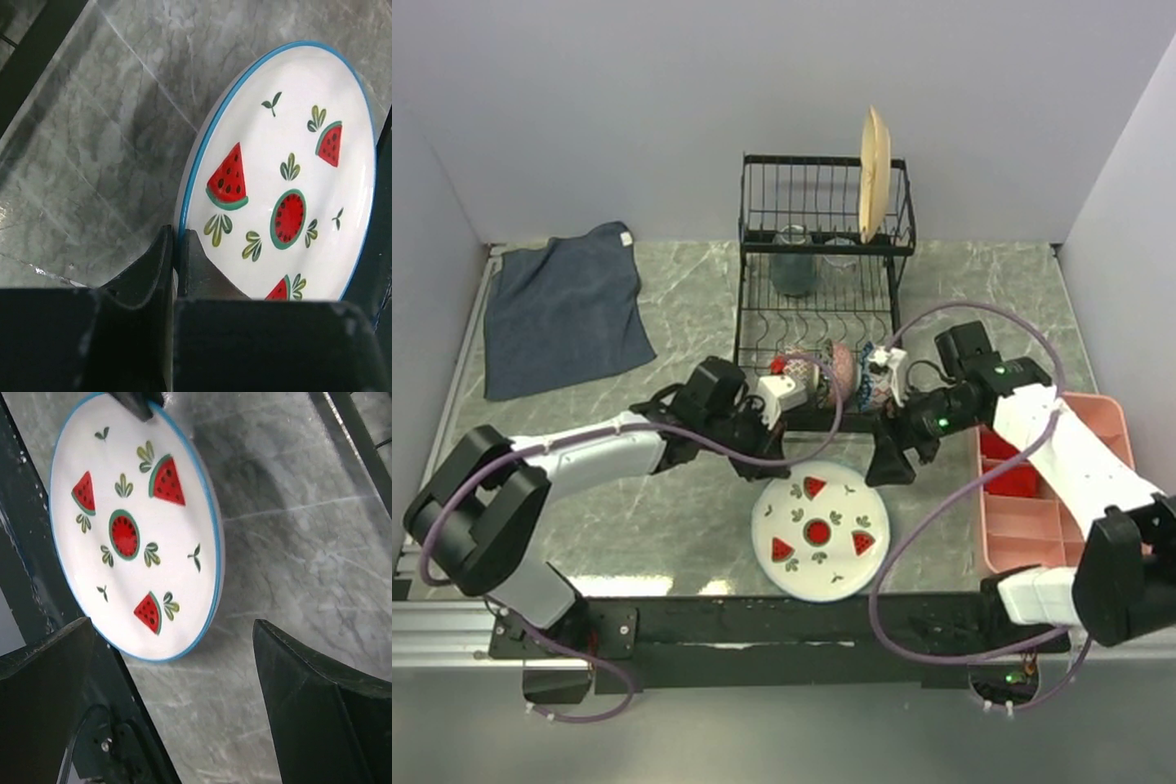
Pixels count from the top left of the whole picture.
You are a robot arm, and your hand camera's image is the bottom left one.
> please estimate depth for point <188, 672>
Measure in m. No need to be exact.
About 0.29m
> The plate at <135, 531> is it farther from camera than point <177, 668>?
No
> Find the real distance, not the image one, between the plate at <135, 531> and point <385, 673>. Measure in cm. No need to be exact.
About 21cm
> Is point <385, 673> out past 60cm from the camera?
No
